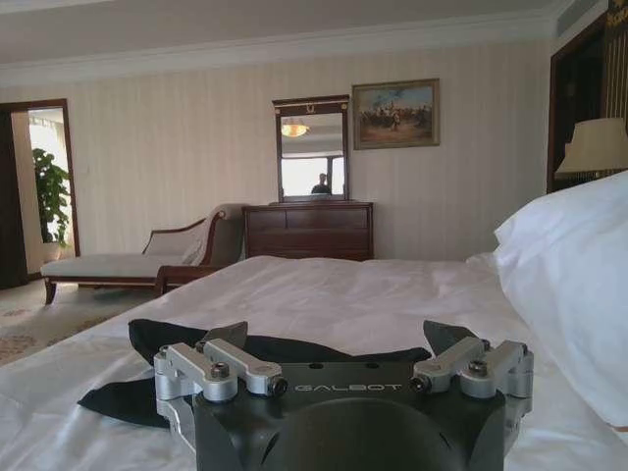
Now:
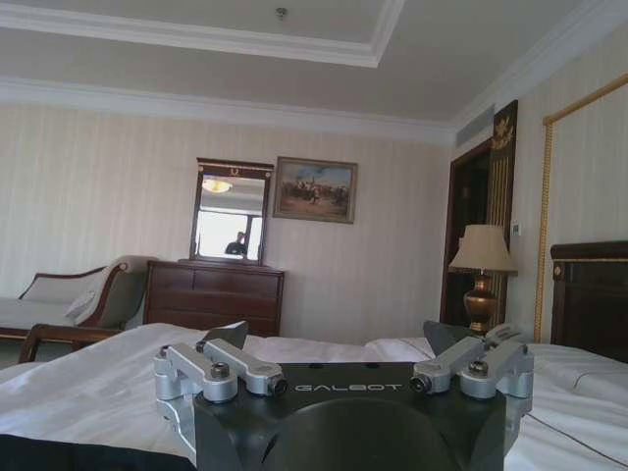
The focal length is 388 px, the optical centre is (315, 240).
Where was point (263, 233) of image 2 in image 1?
[346, 168]
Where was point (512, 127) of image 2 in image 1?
out of view
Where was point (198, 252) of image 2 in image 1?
[286, 195]
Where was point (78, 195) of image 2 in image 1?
[173, 156]
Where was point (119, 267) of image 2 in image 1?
[218, 215]
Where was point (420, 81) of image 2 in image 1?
out of view
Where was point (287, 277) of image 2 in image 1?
[376, 208]
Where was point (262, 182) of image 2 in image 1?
[339, 116]
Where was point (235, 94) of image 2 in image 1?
[301, 26]
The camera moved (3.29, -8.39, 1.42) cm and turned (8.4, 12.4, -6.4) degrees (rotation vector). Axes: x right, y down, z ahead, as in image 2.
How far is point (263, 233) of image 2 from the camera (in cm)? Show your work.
In image 1: (346, 168)
Lens distortion: small
Without the rotation = (346, 168) rotated by (-8.4, -12.4, 6.4) degrees = (266, 225)
Shift in y = 225 − 233 = -8 px, too small to triangulate
Depth ≈ 376.4 cm
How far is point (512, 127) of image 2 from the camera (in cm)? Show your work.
In image 1: out of view, so can't triangulate
Depth ≈ 275.1 cm
